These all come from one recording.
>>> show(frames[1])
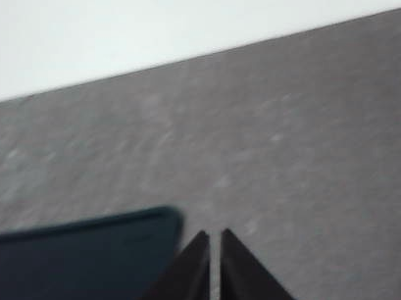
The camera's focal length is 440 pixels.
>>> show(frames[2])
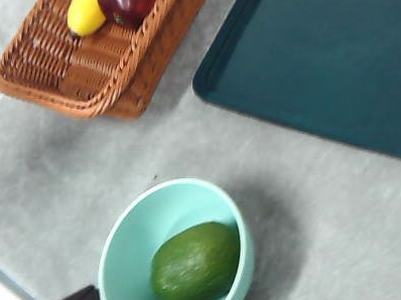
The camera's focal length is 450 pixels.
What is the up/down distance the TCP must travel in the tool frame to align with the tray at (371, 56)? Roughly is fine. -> Up 39mm
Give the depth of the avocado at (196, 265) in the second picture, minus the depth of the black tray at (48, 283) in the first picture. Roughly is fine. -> -114mm
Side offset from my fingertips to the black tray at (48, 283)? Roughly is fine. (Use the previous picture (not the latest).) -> Left 163mm
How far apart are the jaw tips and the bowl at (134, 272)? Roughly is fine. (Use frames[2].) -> Approximately 256mm
